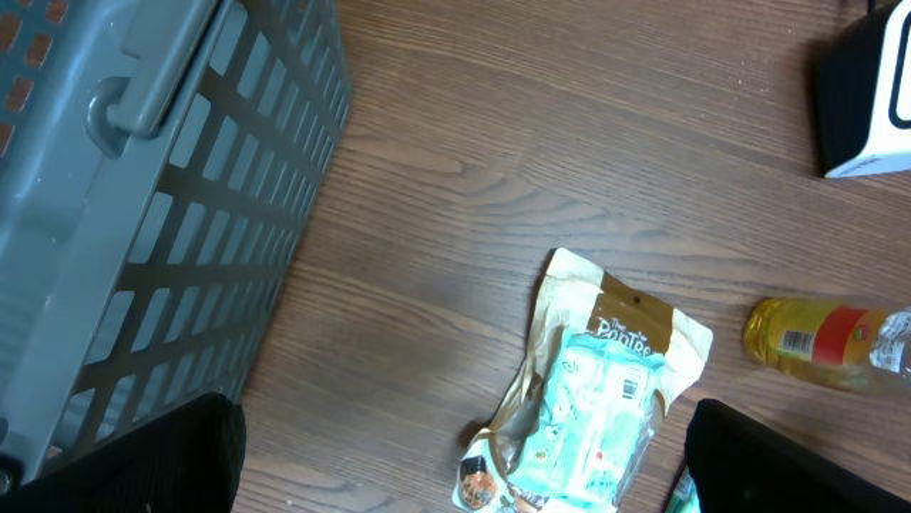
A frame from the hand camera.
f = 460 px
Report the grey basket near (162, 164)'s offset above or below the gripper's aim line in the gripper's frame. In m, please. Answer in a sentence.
In the tool frame, the vertical correction needed to align with the grey basket near (162, 164) is 0.036 m up.
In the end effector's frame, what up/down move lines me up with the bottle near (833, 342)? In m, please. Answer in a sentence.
The up/down offset of the bottle near (833, 342) from the tool axis, in gripper coordinates, is 0.117 m down.
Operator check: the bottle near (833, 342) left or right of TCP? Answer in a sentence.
Relative to the end effector, the bottle near (833, 342) falls on the right.
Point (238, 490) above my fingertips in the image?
No.
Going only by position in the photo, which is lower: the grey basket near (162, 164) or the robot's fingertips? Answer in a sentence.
The robot's fingertips are lower in the photo.
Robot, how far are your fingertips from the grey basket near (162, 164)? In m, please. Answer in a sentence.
The grey basket is located 0.118 m from the end effector's fingertips.
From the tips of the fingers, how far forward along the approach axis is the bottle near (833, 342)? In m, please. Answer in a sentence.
In the pointing direction, the distance still to close between the jaws and the bottle near (833, 342) is 0.185 m.
